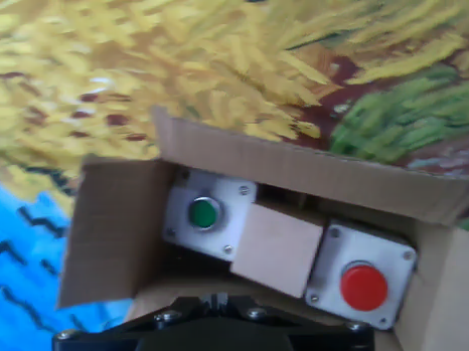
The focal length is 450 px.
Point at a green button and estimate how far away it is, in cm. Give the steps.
Position in the image: (203, 207)
Endpoints: (204, 198), (204, 228)
Span in pixels = 228 - 198 = 30 px
Actual span ≈ 2.5 cm
Distance from the camera = focal length * actual span / span in pixels = 450 * 2.5 / 30 = 37.5 cm
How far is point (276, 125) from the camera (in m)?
0.442
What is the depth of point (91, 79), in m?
0.473
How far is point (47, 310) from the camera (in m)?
0.494
